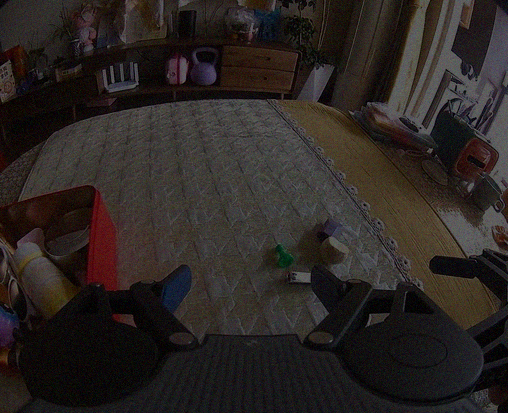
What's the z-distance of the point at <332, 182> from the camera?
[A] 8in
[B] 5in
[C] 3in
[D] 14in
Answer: D
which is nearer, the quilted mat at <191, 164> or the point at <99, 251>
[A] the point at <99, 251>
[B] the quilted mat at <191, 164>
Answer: A
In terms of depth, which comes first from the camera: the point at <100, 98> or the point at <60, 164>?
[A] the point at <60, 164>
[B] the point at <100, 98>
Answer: A
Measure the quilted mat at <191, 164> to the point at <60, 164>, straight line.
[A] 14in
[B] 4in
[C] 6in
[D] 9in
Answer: D
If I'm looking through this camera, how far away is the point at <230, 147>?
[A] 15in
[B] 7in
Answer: A
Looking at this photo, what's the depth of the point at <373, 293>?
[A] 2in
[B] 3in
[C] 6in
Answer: B
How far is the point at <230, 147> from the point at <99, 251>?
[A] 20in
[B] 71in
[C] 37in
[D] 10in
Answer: D
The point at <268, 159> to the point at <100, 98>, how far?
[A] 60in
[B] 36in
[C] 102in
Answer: A
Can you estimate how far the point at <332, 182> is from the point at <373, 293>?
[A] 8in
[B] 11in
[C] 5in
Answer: B
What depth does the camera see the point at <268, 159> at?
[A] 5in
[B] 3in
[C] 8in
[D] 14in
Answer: D
